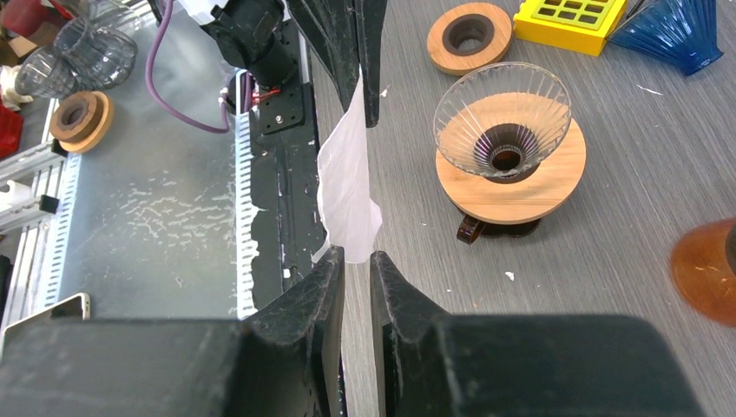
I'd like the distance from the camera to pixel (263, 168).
roughly 524 millimetres
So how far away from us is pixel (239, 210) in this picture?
roughly 516 millimetres
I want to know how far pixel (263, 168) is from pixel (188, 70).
roughly 287 millimetres
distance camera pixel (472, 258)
roughly 394 millimetres
